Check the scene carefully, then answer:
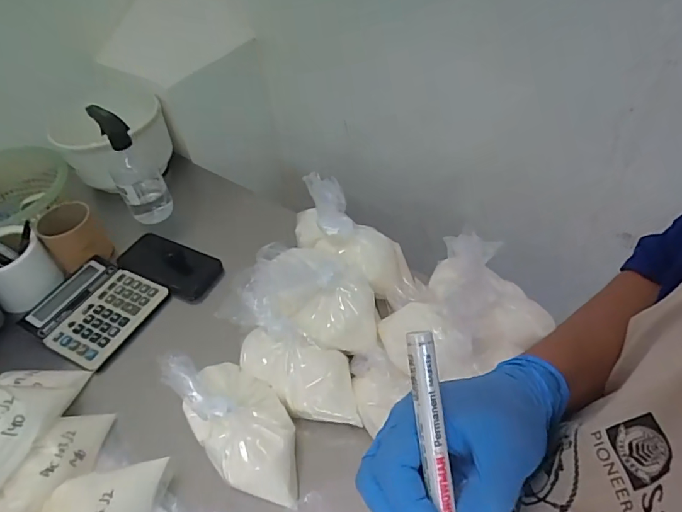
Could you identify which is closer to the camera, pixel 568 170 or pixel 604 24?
pixel 604 24

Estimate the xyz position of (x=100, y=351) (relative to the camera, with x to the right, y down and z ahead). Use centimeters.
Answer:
(-33.4, 13.1, 66.5)

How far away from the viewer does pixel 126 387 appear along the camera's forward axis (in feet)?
2.075

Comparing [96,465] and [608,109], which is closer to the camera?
[96,465]

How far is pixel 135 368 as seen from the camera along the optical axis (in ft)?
2.134

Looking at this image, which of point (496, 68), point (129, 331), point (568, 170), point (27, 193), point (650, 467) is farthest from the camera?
point (27, 193)

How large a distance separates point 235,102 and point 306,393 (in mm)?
610

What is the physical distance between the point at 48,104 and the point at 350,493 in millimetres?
963

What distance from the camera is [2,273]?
699 mm

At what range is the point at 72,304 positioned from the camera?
2.396 feet

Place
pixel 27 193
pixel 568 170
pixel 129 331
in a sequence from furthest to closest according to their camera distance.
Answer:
pixel 27 193 → pixel 568 170 → pixel 129 331

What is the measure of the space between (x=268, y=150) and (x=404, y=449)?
0.887 metres

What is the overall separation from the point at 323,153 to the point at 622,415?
955mm

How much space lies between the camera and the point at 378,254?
24.89 inches

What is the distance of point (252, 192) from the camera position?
3.749ft

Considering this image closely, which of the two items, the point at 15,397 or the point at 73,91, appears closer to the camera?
the point at 15,397

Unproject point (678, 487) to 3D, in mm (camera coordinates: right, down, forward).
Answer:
(150, 103, 212)

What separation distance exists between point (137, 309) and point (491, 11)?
2.006ft

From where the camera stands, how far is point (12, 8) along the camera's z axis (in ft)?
2.644

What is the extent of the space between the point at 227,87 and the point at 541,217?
0.630 metres

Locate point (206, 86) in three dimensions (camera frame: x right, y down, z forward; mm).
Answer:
(-259, -328, 903)

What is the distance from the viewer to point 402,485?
0.259 m

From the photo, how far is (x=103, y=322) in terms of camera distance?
0.699 meters
